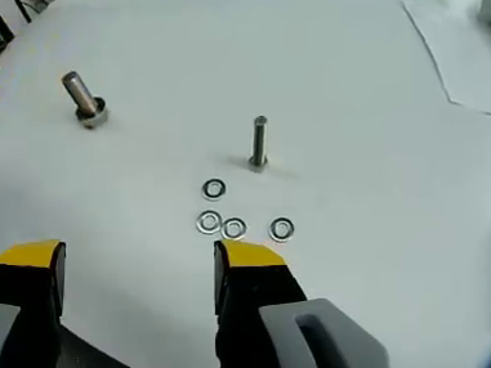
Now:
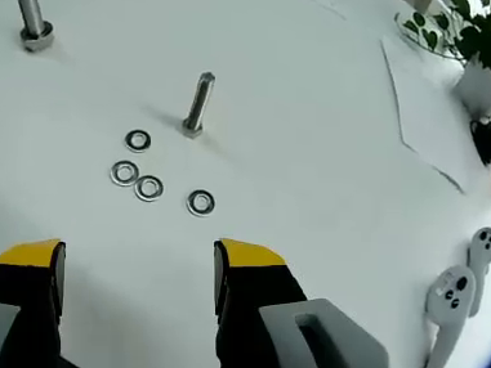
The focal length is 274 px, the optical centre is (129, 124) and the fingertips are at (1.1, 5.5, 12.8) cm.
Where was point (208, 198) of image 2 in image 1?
[287, 224]
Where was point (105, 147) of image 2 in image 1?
[184, 202]
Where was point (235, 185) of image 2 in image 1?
[309, 205]
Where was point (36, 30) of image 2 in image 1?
[91, 109]
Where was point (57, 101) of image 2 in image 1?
[129, 170]
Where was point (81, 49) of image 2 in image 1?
[134, 114]
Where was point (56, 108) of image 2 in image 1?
[130, 178]
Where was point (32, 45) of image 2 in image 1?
[91, 123]
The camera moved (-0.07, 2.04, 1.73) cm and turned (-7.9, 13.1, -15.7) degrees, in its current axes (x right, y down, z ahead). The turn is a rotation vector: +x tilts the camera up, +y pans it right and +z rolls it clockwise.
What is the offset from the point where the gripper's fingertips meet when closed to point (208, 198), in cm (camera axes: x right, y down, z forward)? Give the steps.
Match in image 1: (287, 224)
Lens distortion: too large to triangulate
Depth ≈ 18.0 cm
Right of the camera ≈ 5.5 cm
Down from the camera ≈ 5.2 cm
From the fingertips = (right, down, depth) - fingertips = (5.5, 5.2, 18.0) - (1.1, 5.5, 12.8) = (4.4, -0.3, 5.2) cm
Would closing now pinch that exact spot? no
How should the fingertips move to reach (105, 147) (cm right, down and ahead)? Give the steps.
Match in image 1: (184, 202)
Lens distortion: too large to triangulate
Depth ≈ 20.5 cm
Right of the camera = (x - centre x) * depth / focal length = (105 - 129) * 20.5 / 274 = -1.8 cm
Down from the camera = (y - centre y) * depth / focal length = (147 - 124) * 20.5 / 274 = 1.7 cm
From the fingertips = (right, down, depth) - fingertips = (-1.8, 1.7, 20.5) - (1.1, 5.5, 12.8) = (-2.9, -3.8, 7.7) cm
Would closing now pinch that exact spot? no
